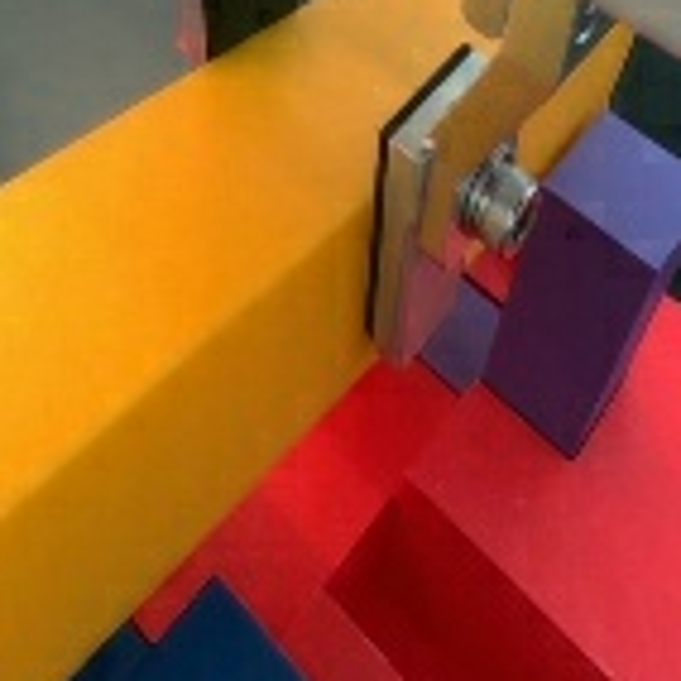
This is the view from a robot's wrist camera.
Prompt: Which of the spot at [573, 630] or the spot at [323, 342] is the shorter distance from the camera?
Response: the spot at [323, 342]

Prompt: Distance from the spot at [635, 366] to the spot at [400, 155]?
Response: 144 mm

Prompt: If I'm looking through this camera, how far away is the spot at [563, 136]?
Response: 189 mm

Prompt: Tell me how far into the scene the spot at [400, 155] sits, measured from the camera.
Response: 109 mm

Prompt: Compute the depth of the spot at [64, 213] in camera coordinates.
Response: 104 mm

